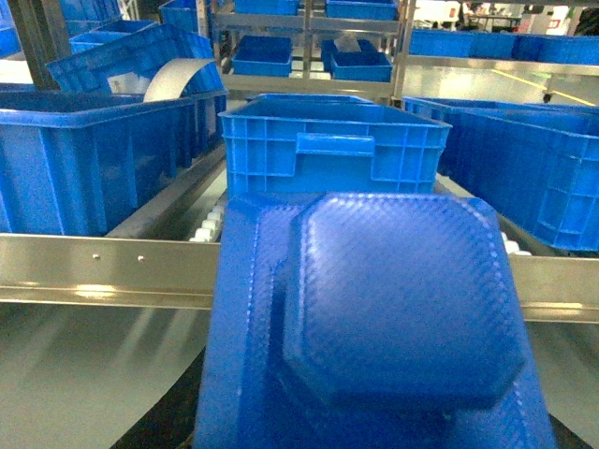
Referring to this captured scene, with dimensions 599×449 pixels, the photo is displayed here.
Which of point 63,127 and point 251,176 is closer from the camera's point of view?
point 63,127

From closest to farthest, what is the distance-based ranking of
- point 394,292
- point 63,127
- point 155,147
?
point 394,292 → point 63,127 → point 155,147

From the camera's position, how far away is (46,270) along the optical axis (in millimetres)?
476

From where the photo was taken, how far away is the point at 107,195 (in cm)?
51.1

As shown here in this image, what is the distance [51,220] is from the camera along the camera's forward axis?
46.2 centimetres

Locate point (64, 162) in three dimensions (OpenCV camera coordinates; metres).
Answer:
(-0.282, -0.083, 0.437)

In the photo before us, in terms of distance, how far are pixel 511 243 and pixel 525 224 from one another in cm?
5.3

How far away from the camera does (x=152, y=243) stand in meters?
0.467

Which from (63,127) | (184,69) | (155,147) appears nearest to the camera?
(63,127)

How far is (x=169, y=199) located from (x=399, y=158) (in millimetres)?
363

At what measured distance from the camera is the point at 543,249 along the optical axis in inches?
22.25

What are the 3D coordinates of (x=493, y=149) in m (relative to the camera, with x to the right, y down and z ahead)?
(0.345, -0.158, 0.700)

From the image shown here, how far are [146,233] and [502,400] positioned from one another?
50.8 cm

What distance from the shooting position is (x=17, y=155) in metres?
0.427

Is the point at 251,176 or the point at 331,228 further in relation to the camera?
the point at 251,176

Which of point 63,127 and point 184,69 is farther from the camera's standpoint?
point 184,69

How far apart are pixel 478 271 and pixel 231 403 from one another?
4.9 cm

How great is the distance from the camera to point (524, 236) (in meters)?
0.608

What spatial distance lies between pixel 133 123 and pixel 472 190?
64.6 cm

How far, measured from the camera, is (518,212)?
0.615 m

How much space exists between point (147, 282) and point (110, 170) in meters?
0.163

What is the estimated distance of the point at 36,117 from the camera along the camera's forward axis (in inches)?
15.76

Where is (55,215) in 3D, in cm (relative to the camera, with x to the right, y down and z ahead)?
(-30.7, -2.3, 45.9)
